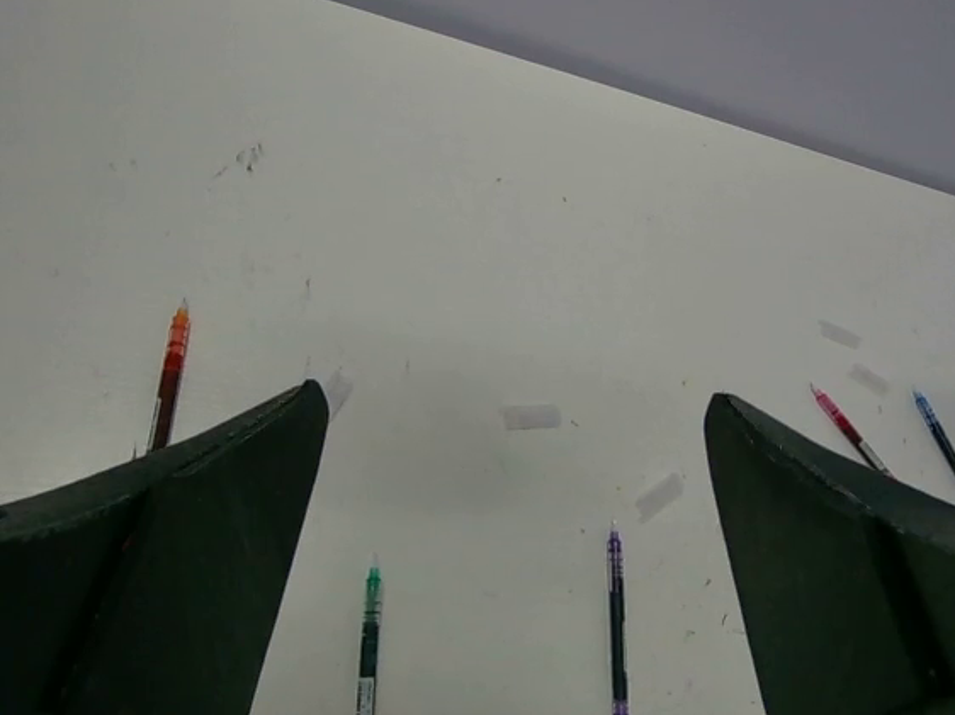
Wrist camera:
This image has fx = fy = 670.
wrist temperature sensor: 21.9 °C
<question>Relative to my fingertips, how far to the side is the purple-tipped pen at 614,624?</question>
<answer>Best guess: 5.3 centimeters right.</answer>
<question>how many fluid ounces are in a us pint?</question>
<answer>there are 16 us fluid ounces in a us pint.</answer>
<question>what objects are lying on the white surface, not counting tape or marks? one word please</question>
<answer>pens</answer>
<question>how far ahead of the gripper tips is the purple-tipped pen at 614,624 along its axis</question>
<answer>Around 4.5 centimeters forward.</answer>
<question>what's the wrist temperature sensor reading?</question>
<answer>21.9 °C</answer>
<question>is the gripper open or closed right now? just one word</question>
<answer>open</answer>
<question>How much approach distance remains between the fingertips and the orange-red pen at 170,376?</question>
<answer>That'd be 14.1 centimeters.</answer>
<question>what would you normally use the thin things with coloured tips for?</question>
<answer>they're normally used for writing or drawing.</answer>
